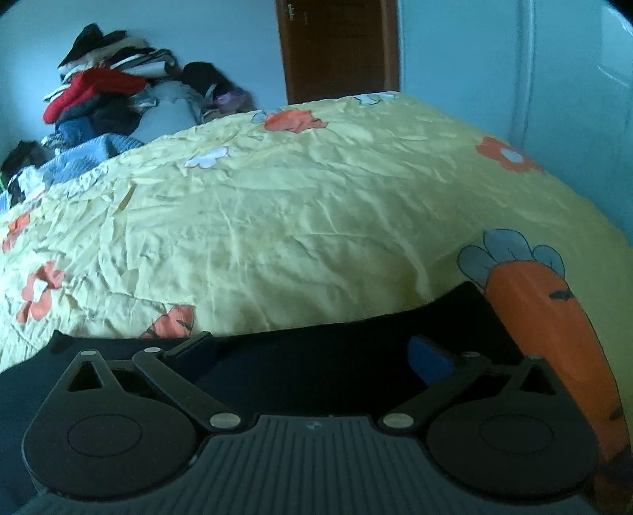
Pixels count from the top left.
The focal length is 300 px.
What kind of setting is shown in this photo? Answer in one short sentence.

It is a bedroom with light blue walls.

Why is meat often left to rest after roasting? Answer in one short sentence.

Resting helps the meat keep its juices when it is cut.

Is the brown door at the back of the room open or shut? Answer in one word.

Shut

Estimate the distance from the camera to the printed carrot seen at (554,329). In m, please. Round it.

I'd say 0.14 meters.

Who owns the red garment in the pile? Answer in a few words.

Can't tell from the photo

